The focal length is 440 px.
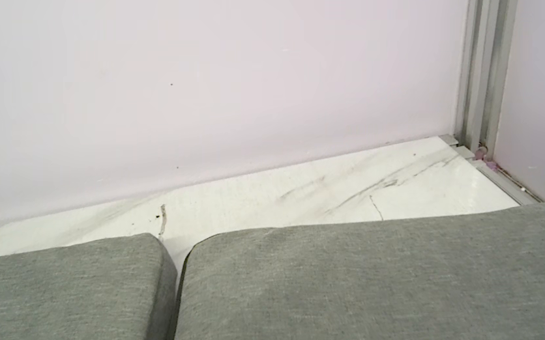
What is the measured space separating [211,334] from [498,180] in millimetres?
313

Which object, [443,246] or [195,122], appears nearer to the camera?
[443,246]

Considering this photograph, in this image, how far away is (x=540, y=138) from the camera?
372mm

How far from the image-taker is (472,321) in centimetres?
21.5

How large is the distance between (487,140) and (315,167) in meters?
0.17

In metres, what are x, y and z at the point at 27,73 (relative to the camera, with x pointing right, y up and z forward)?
(-0.219, 0.079, 0.399)

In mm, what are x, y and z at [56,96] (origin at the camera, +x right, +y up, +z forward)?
(-201, 62, 413)

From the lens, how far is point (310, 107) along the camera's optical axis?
482 mm

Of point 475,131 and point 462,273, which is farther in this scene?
point 475,131

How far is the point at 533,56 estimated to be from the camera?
0.37m

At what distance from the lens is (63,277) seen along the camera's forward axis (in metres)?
0.28

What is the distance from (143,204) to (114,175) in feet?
0.19

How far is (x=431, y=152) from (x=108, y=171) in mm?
333

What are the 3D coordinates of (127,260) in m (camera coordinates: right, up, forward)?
(-0.096, -0.057, 0.287)

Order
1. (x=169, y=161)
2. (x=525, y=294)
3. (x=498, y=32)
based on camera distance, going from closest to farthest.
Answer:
(x=525, y=294)
(x=498, y=32)
(x=169, y=161)

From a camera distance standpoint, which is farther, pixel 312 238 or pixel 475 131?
pixel 475 131

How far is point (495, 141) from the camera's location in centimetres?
42.9

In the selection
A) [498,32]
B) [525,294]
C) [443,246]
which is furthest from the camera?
[498,32]

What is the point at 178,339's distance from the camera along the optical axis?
0.732 ft

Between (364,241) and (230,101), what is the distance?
0.24 m

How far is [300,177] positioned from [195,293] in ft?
0.71

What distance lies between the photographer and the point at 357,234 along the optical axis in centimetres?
27.8

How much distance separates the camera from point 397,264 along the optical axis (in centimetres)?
25.3
